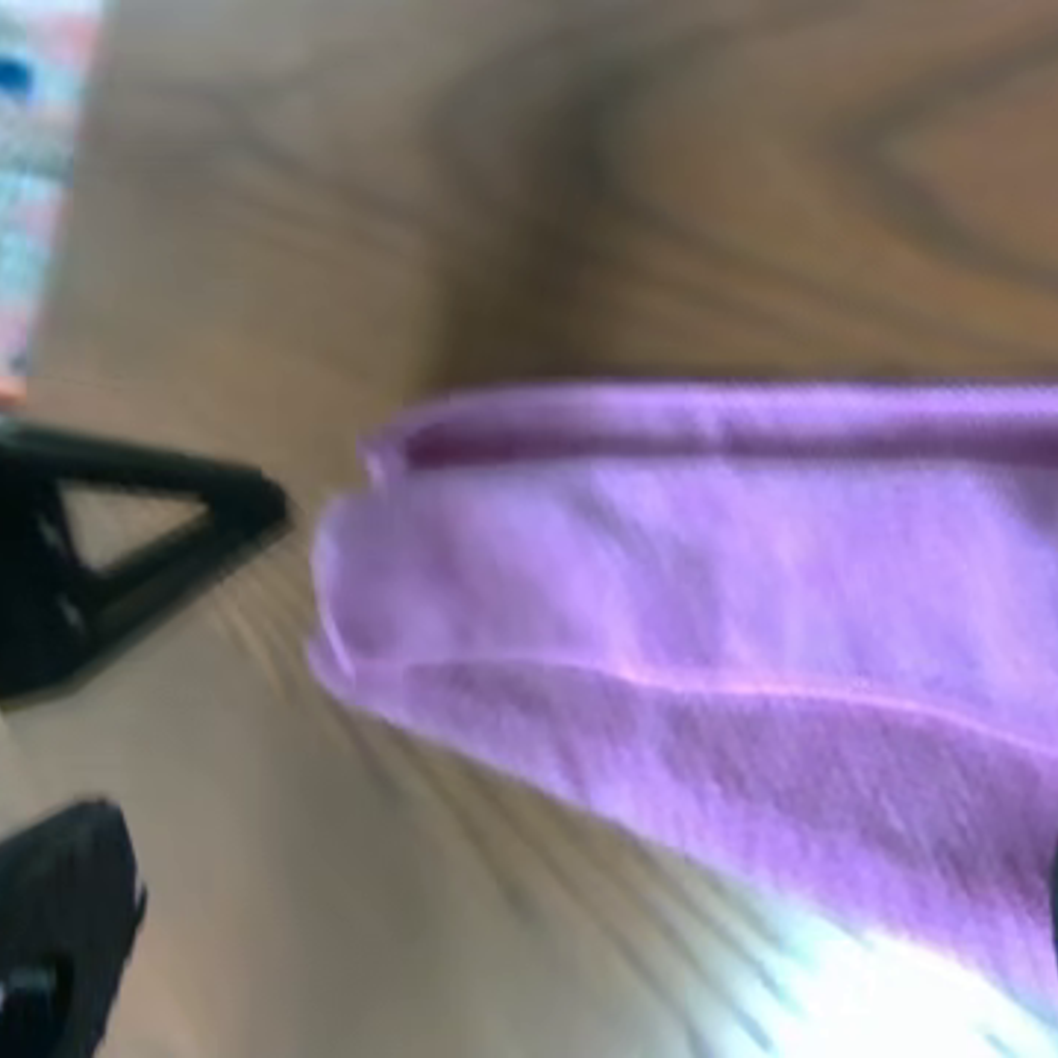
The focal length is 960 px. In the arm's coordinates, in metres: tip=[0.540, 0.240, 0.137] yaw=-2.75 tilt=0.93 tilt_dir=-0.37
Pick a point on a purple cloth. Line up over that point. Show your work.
Purple cloth: at (836, 621)
Spot straight below the gripper: (1048, 777)
Offset right in the picture ≈ -0.044 m
Offset up in the picture ≈ 0.033 m
Picture right, in the arm's axes = (cos(yaw), sin(yaw)) = (cos(-2.75), sin(-2.75)) = (-0.924, -0.382)
Picture up, in the arm's axes = (-sin(yaw), cos(yaw)) = (0.382, -0.924)
Move = offset right × picture right + offset up × picture up = -0.044 × (-0.924, -0.382) + 0.033 × (0.382, -0.924) = (0.053, -0.014) m
Goal = tip + move = (0.540, 0.240) + (0.053, -0.014) = (0.593, 0.226) m
Length of the move = √(0.053² + (-0.014)²) = 0.055 m
Lined up before moving (within 0.02 m)? 0.055 ≥ 0.02, so no
